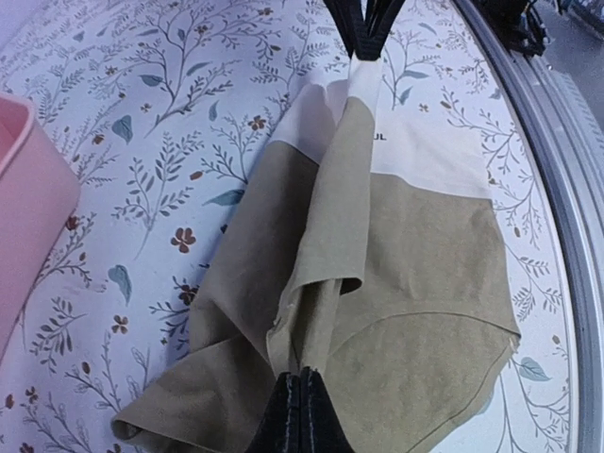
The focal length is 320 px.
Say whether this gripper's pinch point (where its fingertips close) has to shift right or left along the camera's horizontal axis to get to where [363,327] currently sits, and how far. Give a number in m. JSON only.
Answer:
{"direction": "right", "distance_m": 0.036}

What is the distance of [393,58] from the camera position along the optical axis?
28.2 cm

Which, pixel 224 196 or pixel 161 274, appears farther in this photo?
pixel 224 196

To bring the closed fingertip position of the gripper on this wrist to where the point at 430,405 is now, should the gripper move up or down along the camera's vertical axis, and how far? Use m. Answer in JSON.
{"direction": "down", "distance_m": 0.055}

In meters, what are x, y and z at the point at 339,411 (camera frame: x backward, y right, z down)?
(-0.155, 0.022, 0.104)

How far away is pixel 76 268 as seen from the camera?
183 mm

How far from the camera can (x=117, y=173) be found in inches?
8.47

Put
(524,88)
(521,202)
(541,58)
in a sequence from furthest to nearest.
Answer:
1. (541,58)
2. (524,88)
3. (521,202)

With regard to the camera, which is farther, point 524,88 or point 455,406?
point 524,88

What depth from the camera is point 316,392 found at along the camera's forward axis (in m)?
0.077

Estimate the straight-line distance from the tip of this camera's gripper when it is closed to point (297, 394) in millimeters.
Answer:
14

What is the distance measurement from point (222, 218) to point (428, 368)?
15.7cm

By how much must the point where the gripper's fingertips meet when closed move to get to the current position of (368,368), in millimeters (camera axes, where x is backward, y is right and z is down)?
(-70, 38, 30)

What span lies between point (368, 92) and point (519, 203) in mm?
157

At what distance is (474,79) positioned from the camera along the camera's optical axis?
0.279 meters

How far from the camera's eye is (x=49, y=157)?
159 millimetres

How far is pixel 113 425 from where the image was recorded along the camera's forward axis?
0.142m

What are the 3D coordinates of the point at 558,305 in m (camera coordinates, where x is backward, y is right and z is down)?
(-0.182, 0.195, 0.063)

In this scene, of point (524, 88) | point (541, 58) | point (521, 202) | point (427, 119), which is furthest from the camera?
point (541, 58)

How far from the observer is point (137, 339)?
0.549 ft

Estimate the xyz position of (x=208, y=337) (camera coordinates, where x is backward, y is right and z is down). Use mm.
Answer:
(-164, -50, 63)

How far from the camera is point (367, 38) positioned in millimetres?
176

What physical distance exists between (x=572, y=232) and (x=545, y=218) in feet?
0.138

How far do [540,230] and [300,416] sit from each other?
0.788ft

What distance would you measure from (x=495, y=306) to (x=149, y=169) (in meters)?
0.261

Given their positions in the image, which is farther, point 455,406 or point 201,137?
point 201,137

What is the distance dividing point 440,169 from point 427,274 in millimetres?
86
